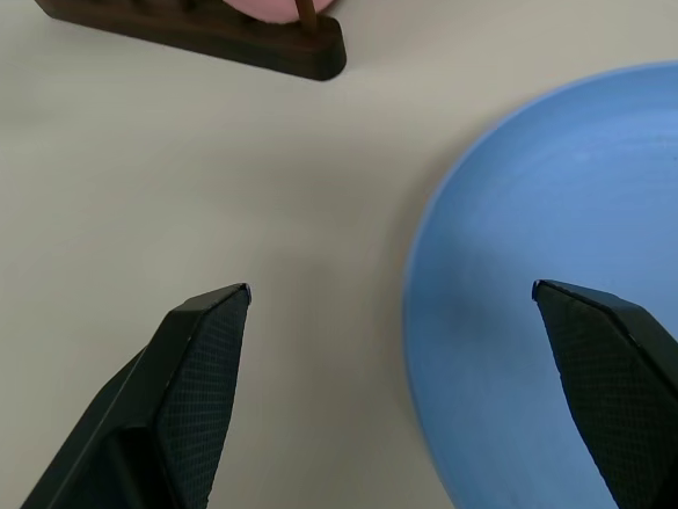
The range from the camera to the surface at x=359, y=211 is 18 centimetres.
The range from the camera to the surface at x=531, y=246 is 16 centimetres.
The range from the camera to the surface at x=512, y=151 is 17 centimetres.
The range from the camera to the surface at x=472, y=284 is 16 centimetres.
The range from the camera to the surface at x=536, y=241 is 16 centimetres.
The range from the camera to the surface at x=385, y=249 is 17 centimetres.
